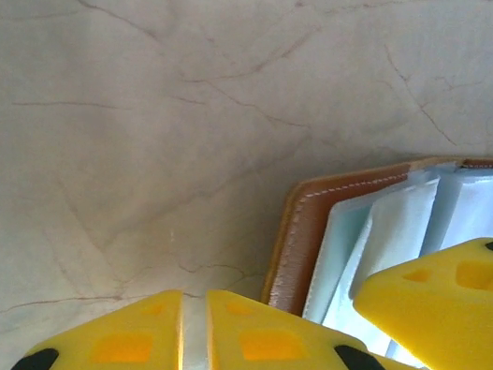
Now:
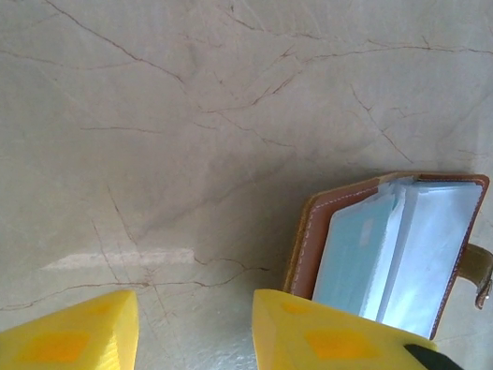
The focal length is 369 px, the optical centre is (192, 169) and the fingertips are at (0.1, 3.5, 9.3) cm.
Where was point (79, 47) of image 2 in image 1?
out of view
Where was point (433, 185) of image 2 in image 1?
[481, 173]
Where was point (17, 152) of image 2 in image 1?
out of view
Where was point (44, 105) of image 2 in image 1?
out of view
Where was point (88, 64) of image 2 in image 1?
[16, 12]
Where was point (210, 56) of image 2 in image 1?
[194, 4]
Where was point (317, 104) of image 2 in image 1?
[340, 71]
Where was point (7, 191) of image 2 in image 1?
out of view
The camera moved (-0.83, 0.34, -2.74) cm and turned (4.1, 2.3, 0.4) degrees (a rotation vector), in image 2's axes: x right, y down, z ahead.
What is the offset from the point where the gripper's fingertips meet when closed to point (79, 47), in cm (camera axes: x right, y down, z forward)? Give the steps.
Match in image 1: out of view, so can't triangulate
Depth by eye: about 9.3 cm
Right of the camera = (x - centre x) * depth / focal length = (79 - 192) * 9.3 / 369 = -2.8 cm
Down from the camera = (y - centre y) * depth / focal length = (47 - 169) * 9.3 / 369 = -3.1 cm
From the fingertips = (right, down, depth) - fingertips = (-2.8, -3.1, 9.3) - (0.1, 3.5, 9.3) = (-2.9, -6.6, 0.0) cm
Between the fingers? no
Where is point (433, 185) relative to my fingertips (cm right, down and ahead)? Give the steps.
Match in image 1: (481, 173)
Lens distortion: small
Without the rotation = (481, 173) rotated by (-4.1, -2.3, -0.4) degrees = (459, 197)
Shift in x = 459 - 433 = 26 px
Pixels from centre = 459 - 192 = 267 px
Depth = (focal length * move right - pixels from centre * move ahead) / shift = (369 * (-0.83) - 267 * (-2.74)) / 26 = (-306.27 - (-731.58)) / 26 = 425.31 / 26 = 16.4 cm
Right of the camera: about 10.9 cm
Down from the camera: about 0.7 cm
From the fingertips = (right, down, depth) - fingertips = (10.9, 0.7, 16.4) - (0.1, 3.5, 9.3) = (10.8, -2.8, 7.1) cm
Between the fingers? no
